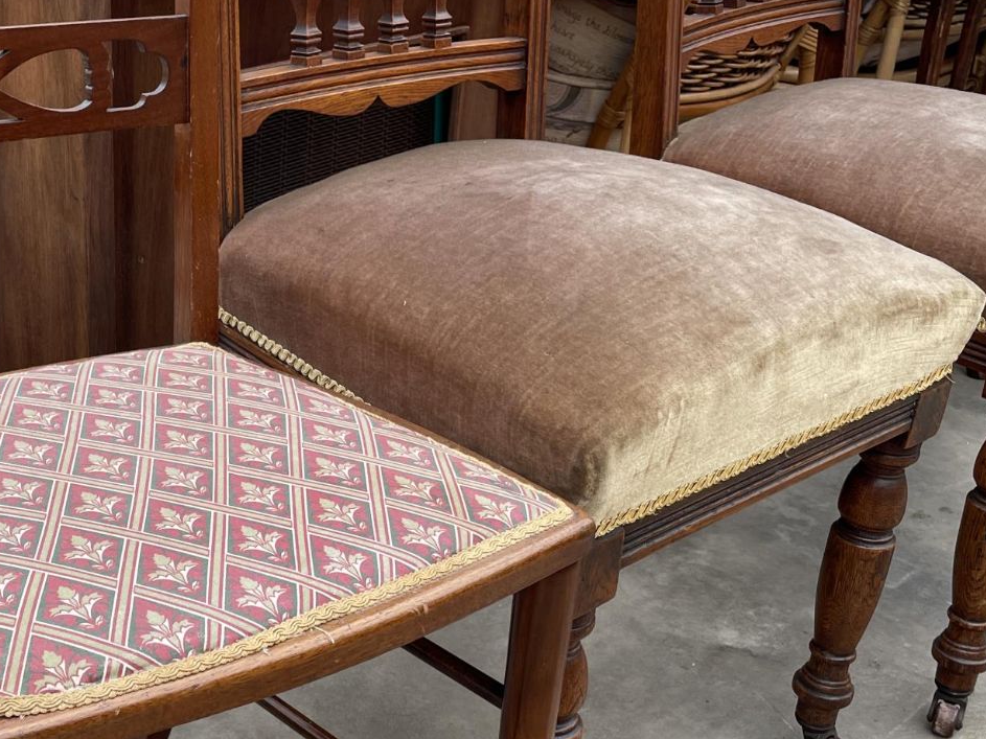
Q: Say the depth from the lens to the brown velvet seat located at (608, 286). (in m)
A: 1.140
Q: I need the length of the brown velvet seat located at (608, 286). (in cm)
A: 45.5
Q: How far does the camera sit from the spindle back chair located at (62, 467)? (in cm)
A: 100.3
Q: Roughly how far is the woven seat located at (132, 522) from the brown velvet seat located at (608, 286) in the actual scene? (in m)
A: 0.346
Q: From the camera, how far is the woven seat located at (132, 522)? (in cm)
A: 96.2
